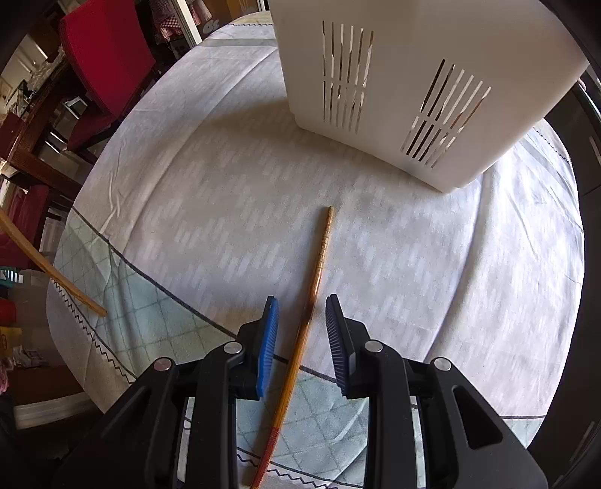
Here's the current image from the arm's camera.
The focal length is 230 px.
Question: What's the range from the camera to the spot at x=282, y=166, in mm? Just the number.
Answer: 155

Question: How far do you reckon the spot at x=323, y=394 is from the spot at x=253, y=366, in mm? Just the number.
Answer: 76

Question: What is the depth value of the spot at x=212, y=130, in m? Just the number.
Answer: 0.169

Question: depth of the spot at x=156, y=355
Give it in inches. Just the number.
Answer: 5.3

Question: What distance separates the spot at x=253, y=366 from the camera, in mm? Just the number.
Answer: 74

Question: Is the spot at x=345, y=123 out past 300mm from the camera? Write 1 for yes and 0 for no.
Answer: 0

